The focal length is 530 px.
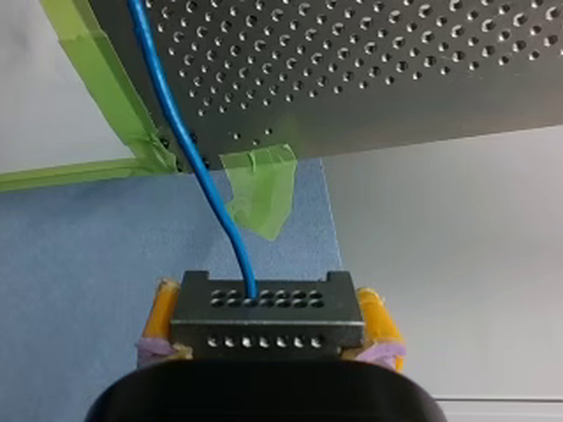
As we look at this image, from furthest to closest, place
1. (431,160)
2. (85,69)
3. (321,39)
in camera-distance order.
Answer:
(431,160) → (85,69) → (321,39)

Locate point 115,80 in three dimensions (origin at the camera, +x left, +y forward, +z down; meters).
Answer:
(0.142, 0.450, -0.111)

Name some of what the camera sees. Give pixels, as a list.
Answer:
- blue cable (176, 123)
- dark grey connector block (264, 305)

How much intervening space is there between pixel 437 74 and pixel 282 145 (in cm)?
14.3

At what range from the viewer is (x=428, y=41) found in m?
0.39

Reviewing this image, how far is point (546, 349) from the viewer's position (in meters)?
0.73

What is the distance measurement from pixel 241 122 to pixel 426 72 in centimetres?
15.8

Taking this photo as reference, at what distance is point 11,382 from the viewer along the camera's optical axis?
29.81 inches

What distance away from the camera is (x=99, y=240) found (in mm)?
680

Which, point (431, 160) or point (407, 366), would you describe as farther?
point (407, 366)

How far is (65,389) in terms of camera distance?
0.76m

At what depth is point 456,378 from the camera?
2.479 ft

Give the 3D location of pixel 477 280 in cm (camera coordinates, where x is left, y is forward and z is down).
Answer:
(-25.4, 69.6, 9.0)

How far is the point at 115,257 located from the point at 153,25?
0.37 m

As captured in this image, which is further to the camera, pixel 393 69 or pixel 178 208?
pixel 178 208

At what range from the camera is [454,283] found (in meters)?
0.70

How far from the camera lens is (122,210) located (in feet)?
2.18

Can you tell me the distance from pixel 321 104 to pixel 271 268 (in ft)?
1.00
